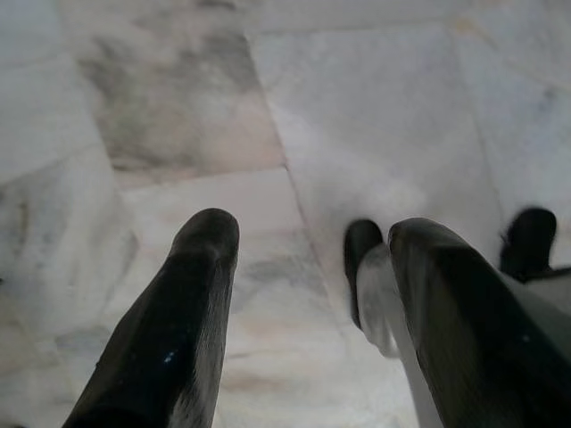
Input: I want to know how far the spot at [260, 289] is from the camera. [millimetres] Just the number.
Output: 644
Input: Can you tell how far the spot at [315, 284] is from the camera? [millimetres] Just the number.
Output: 635
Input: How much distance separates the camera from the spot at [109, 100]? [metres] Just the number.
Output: 0.648
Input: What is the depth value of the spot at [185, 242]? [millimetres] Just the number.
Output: 80
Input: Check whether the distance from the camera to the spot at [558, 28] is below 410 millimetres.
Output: No.
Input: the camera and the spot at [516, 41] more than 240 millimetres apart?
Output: Yes.
